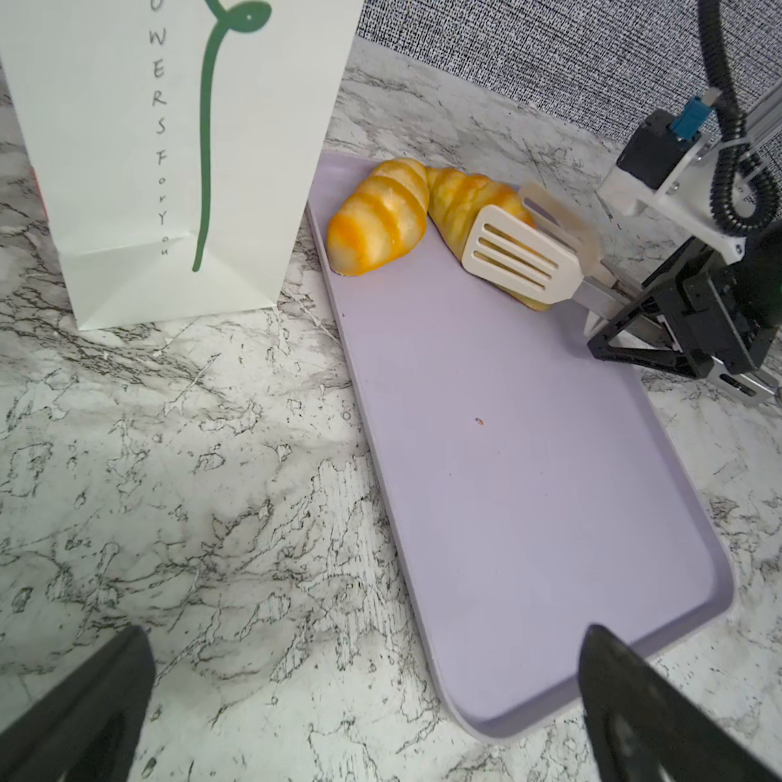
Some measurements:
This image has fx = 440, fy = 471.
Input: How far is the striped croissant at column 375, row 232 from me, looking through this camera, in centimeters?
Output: 30.1 centimeters
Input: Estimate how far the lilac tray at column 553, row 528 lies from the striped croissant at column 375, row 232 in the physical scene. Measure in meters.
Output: 0.221 meters
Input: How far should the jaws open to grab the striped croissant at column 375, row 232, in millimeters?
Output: 54 millimeters
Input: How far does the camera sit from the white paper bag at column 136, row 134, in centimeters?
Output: 15.8 centimeters
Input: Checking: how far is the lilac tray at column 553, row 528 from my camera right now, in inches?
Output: 11.4 inches
